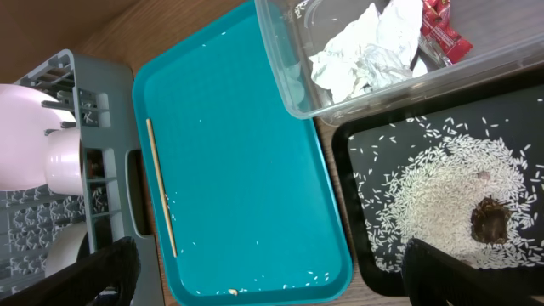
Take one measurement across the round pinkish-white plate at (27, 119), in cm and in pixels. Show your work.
Actual size ≈ 17.1 cm
Edge pixels: (37, 91), (37, 186)
Size in the image = 186 - 91 = 95 px
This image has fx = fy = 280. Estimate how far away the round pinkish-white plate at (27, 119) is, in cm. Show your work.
Depth = focal length × actual size / size in the image = 280 × 17.1 / 95 = 50.4 cm
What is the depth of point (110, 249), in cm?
8.1
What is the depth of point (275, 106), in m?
0.375
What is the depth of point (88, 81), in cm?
44.0
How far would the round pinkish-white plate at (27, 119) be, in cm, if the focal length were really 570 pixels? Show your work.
Depth = focal length × actual size / size in the image = 570 × 17.1 / 95 = 102.6 cm
